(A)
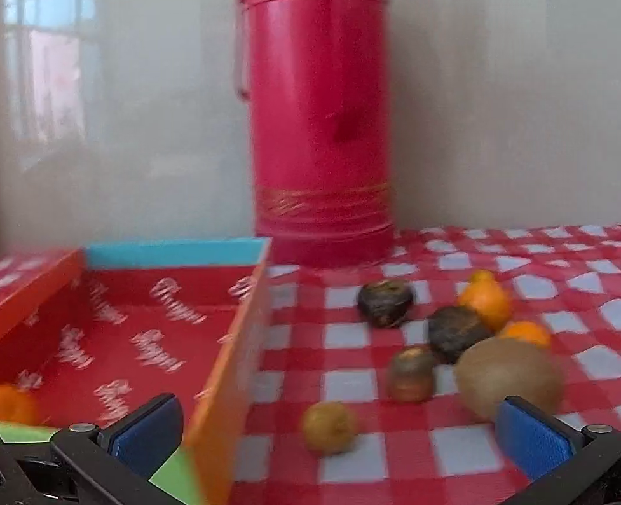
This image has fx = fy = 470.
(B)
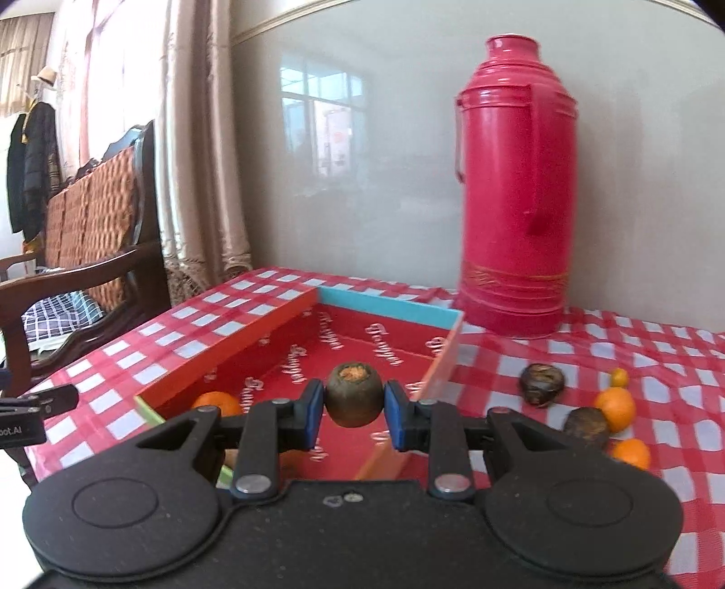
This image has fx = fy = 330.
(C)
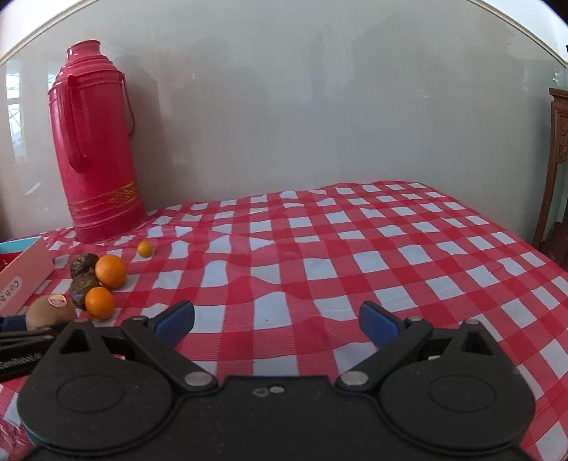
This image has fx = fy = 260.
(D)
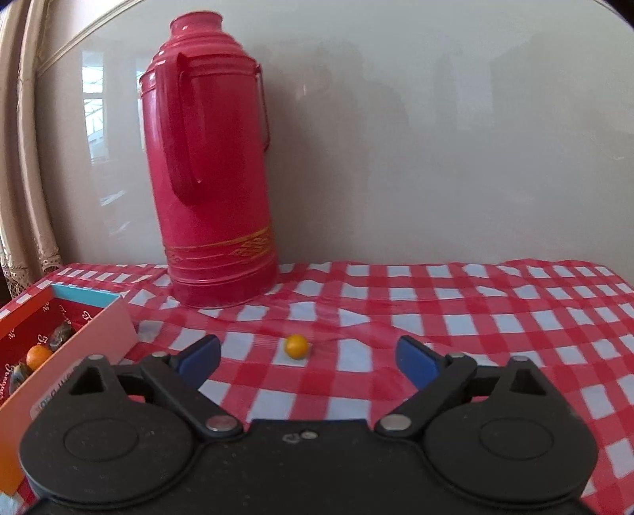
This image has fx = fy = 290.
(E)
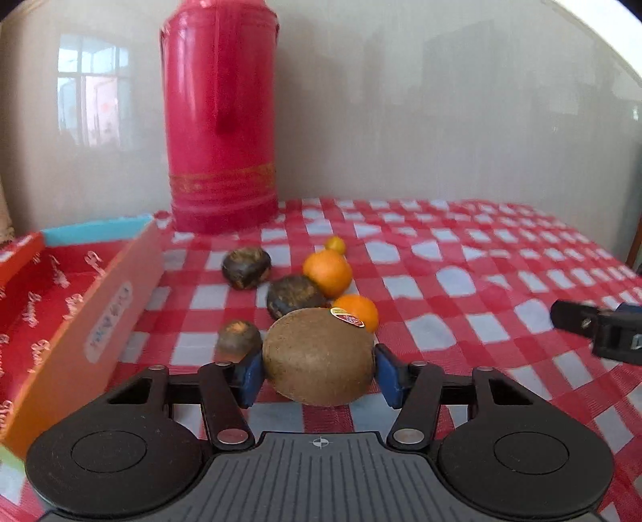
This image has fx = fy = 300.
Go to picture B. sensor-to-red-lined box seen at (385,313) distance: 35 cm
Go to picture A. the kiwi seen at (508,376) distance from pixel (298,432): 11 cm
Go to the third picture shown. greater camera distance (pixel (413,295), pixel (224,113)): Pixel (224,113)
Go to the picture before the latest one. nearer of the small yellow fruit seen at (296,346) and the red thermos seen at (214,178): The small yellow fruit
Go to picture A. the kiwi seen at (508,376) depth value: 21 cm
